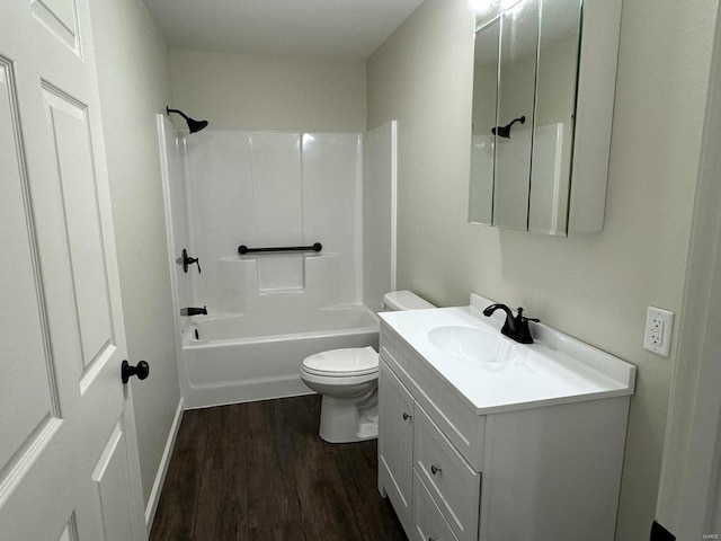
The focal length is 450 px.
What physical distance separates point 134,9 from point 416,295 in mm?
2028

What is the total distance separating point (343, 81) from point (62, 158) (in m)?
2.90

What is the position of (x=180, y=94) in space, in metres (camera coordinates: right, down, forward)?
(-1.28, -1.26, 3.18)

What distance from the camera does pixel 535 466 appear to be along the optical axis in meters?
1.20

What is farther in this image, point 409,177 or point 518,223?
point 409,177

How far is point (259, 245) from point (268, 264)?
0.17 m

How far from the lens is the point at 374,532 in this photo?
1.86m

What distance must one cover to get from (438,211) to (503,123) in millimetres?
713

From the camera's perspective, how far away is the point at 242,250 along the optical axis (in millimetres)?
3471

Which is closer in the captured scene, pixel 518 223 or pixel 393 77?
pixel 518 223

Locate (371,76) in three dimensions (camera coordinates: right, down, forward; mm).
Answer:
(81, -1478, 3391)

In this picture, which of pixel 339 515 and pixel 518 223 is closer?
pixel 518 223

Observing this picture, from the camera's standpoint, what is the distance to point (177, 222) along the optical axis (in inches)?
115

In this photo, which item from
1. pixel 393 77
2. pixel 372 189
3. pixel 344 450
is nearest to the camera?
pixel 344 450

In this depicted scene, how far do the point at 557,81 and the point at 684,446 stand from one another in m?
1.20

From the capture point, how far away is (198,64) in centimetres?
318

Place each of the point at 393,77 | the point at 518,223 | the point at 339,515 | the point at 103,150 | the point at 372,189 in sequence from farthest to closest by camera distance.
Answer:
the point at 372,189 > the point at 393,77 > the point at 339,515 > the point at 518,223 > the point at 103,150

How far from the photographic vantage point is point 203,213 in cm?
340

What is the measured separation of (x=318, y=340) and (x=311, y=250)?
35.2 inches

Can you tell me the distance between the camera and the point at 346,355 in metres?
2.60

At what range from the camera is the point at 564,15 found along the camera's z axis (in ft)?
4.31

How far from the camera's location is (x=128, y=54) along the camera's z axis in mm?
1971

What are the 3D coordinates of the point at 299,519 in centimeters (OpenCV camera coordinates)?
(-27, 108, 194)
